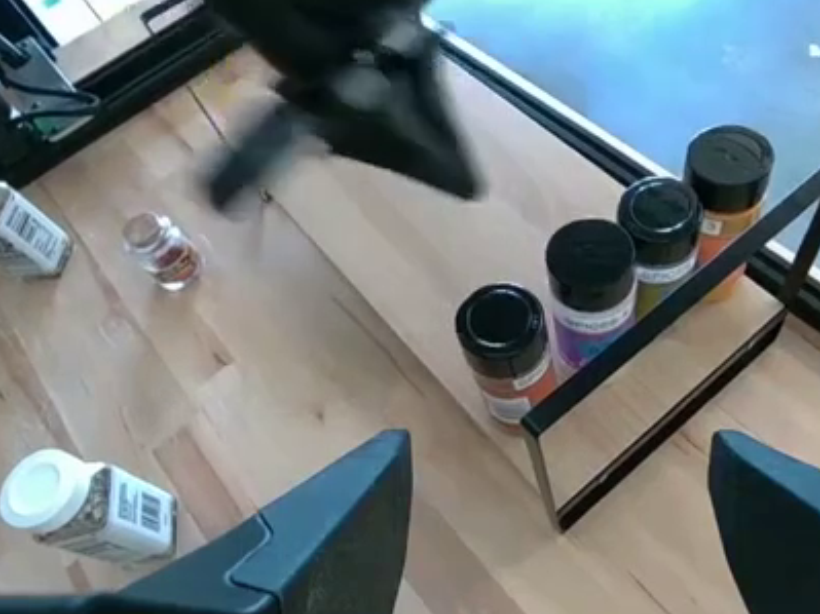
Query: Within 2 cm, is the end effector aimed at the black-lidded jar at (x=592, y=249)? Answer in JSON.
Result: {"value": false}
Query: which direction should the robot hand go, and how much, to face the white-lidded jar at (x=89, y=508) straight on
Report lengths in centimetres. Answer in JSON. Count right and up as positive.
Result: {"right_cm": -24.9, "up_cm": -16.7}
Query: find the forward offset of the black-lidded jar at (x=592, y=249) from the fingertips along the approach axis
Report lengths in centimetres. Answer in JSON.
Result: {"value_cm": 23.2}
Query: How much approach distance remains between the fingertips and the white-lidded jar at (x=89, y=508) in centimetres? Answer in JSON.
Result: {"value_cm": 22.7}
